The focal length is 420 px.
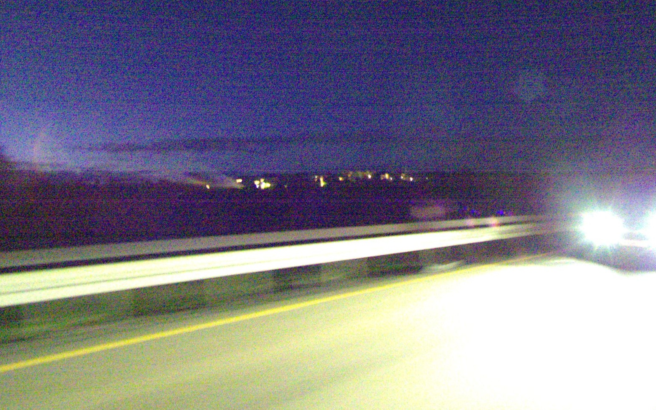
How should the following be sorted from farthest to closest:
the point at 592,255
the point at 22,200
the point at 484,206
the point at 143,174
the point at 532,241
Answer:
the point at 143,174, the point at 484,206, the point at 532,241, the point at 22,200, the point at 592,255

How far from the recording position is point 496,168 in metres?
41.9

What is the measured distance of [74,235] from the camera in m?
10.6

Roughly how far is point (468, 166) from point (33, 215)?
4348 cm

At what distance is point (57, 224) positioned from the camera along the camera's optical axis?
10712 mm

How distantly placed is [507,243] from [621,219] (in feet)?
12.0

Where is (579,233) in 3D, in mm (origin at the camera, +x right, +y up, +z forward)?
(8355, -915, 13422)

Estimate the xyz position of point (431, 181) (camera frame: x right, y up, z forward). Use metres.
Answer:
(11.28, 2.50, 44.49)

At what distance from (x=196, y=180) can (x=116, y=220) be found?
60.4m

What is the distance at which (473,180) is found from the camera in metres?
47.2

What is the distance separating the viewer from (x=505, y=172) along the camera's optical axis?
1830 inches

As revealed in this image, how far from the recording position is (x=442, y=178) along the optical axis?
1702 inches

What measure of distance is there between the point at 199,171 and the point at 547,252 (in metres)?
68.2

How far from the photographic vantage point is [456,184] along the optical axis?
4838 centimetres

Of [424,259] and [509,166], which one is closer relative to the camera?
[424,259]

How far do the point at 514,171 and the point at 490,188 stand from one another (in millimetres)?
3494

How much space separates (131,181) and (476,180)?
156 ft

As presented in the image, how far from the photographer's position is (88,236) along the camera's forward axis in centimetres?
1070

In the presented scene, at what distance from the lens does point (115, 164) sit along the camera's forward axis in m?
36.2

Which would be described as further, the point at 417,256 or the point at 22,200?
the point at 22,200

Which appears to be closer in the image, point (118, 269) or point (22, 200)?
point (118, 269)

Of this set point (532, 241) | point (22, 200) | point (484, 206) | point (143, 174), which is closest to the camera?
point (22, 200)

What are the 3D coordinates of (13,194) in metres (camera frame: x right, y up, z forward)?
(-8.02, 0.28, 11.04)
